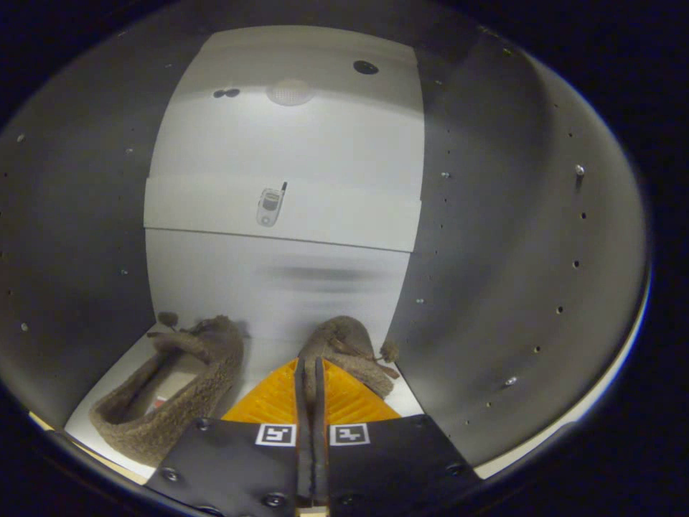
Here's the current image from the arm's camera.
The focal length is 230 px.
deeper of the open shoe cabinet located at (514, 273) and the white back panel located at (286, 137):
The white back panel
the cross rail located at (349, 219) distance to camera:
10.8 inches
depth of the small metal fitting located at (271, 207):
10.0 inches
